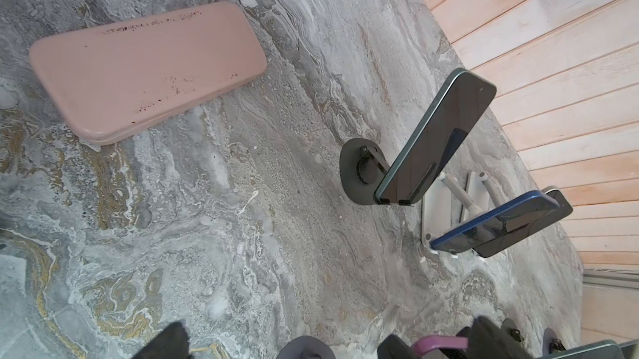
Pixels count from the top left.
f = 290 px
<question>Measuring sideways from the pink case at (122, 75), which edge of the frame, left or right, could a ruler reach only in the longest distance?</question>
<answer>right</answer>
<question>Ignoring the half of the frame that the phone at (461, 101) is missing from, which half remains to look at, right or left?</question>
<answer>right</answer>
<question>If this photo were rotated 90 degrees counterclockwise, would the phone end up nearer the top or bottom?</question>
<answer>top</answer>
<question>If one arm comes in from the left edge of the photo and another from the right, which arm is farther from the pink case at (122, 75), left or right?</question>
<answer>right</answer>
